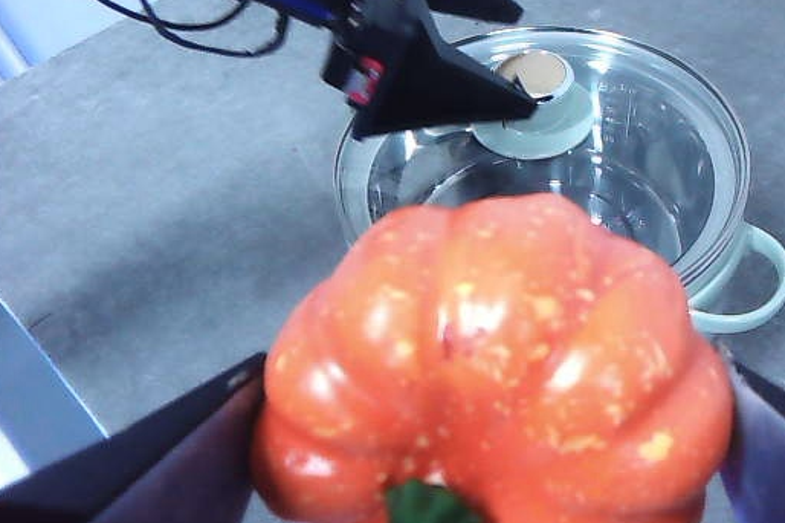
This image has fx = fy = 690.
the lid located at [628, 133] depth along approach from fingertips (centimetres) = 35.5
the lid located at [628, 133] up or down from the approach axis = down
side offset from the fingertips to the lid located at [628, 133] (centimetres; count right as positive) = 9.7
